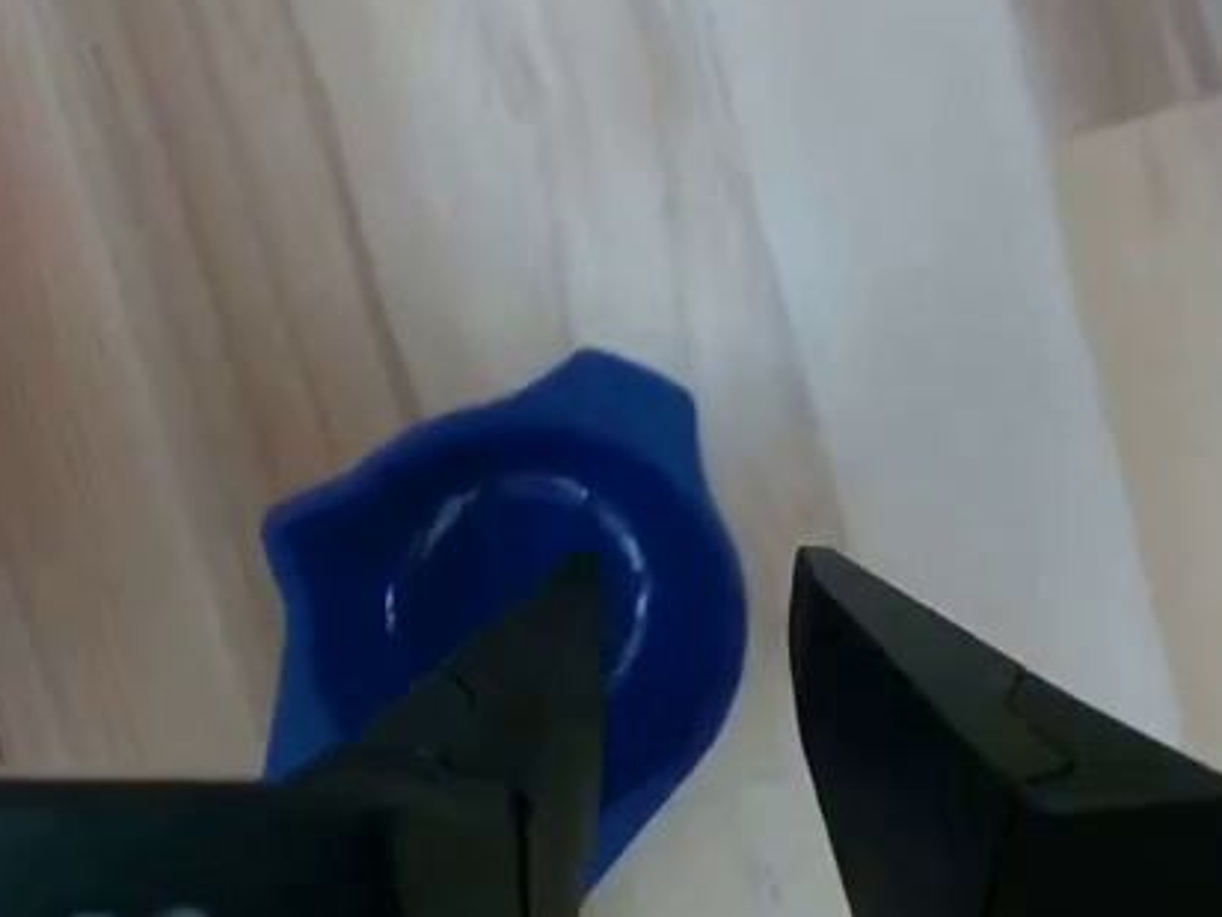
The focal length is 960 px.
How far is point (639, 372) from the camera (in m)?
0.12
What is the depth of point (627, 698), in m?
0.12
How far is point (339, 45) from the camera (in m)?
0.13
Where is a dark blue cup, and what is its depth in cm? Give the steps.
Location: (550, 476)
Endpoints: (274, 514), (740, 664)
Apparent size = √((740 − 274)² + (664 − 514)²) = 490 px
Real size ≈ 5.9 cm
Depth = focal length × real size / apparent size = 960 × 5.9 / 490 = 11.6 cm
